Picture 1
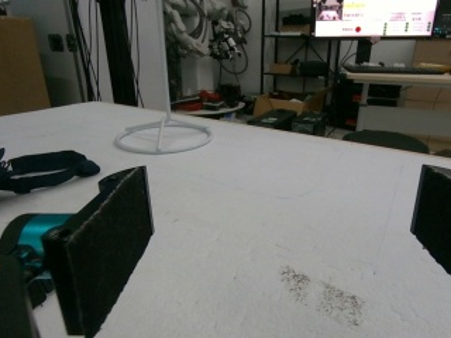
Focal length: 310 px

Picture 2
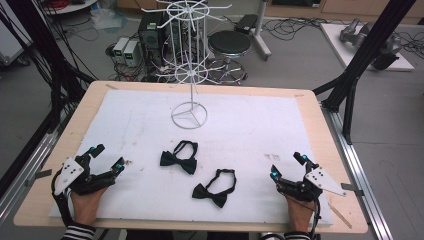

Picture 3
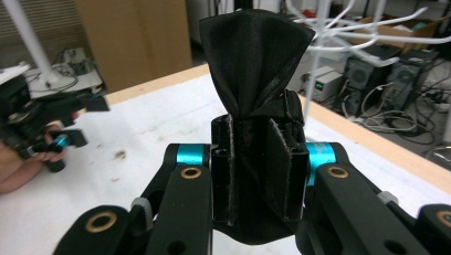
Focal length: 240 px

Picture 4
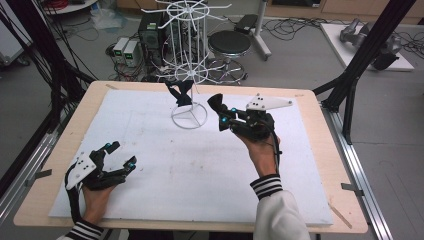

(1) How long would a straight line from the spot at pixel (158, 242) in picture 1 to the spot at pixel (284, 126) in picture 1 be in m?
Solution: Roughly 1.63 m in a straight line.
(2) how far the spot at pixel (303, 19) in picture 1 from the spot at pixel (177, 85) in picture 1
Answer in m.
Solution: Roughly 1.42 m in a straight line.
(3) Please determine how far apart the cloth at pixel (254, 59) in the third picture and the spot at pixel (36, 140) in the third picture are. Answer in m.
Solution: That's roughly 0.31 m.
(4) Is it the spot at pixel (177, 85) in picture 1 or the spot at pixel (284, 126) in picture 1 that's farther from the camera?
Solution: The spot at pixel (177, 85) in picture 1 is the more distant one.
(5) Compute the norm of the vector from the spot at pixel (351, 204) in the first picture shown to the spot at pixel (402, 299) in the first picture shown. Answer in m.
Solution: Roughly 0.11 m.
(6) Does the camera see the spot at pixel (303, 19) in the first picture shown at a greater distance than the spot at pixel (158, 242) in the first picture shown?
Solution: Yes
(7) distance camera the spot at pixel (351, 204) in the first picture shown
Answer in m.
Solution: Maybe 0.27 m.
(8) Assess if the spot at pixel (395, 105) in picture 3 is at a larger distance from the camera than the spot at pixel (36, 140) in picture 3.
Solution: Yes
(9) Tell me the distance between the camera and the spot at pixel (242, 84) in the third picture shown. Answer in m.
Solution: Close to 0.10 m.
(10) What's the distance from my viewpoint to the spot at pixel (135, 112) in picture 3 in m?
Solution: Roughly 0.51 m.
